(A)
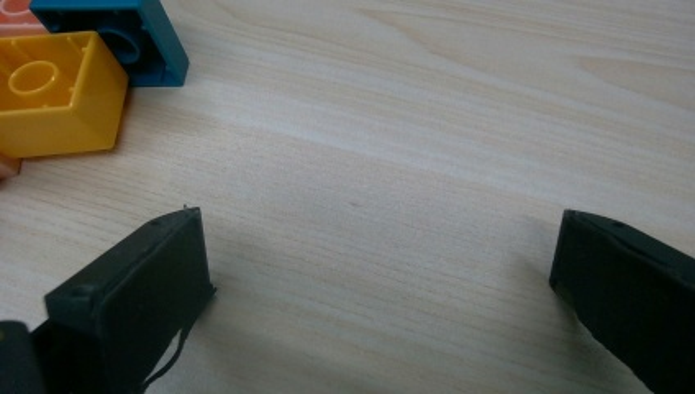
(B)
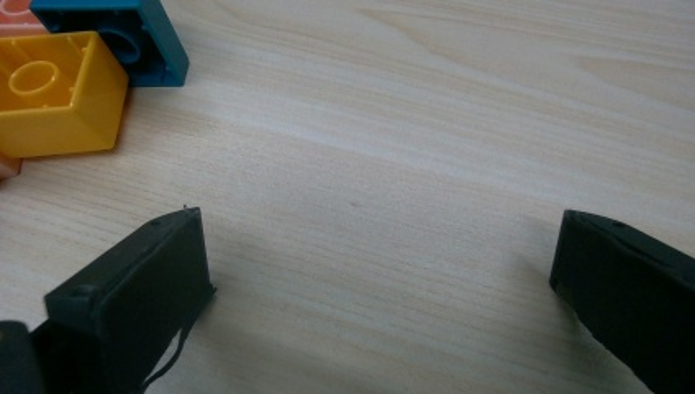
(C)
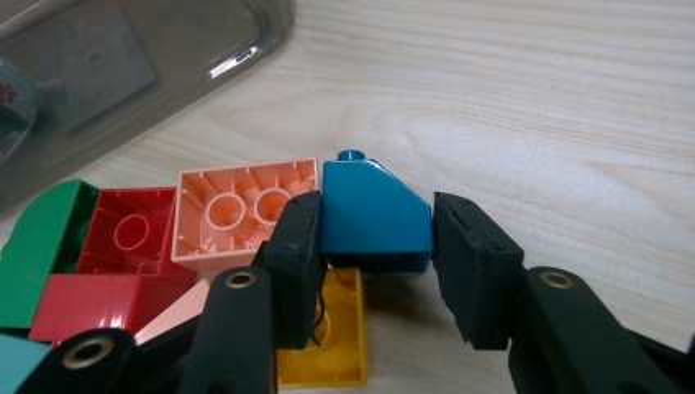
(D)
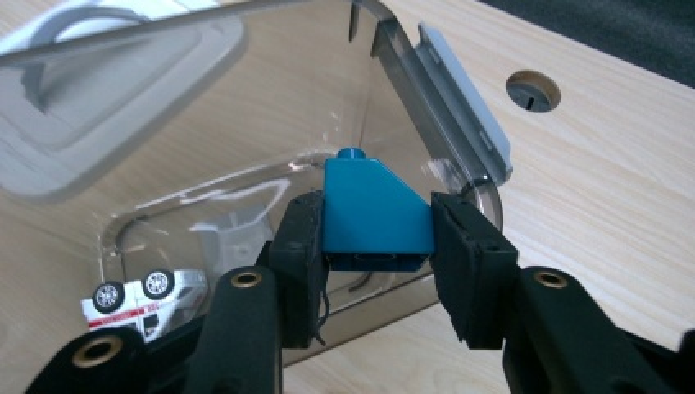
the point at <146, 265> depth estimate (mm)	251
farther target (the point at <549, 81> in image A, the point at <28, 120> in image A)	point at <549, 81> in image A
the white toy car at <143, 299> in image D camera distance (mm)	200
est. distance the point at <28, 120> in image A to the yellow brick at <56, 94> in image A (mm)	10
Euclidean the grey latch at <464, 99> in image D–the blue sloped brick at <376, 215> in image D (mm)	86
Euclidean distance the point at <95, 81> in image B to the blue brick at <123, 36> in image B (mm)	17
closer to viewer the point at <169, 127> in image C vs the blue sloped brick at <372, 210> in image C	blue sloped brick at <372, 210> in image C
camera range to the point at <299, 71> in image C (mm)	165
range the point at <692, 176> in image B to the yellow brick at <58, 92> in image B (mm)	192
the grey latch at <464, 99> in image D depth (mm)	161
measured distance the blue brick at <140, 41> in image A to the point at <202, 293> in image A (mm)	87
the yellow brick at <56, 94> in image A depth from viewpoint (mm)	101
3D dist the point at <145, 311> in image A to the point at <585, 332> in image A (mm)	101
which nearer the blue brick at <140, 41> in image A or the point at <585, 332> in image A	point at <585, 332> in image A
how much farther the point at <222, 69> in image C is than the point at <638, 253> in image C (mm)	55
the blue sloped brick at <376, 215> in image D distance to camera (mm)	107
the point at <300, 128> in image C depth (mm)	153
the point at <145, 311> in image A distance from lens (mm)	61
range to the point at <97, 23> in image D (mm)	299
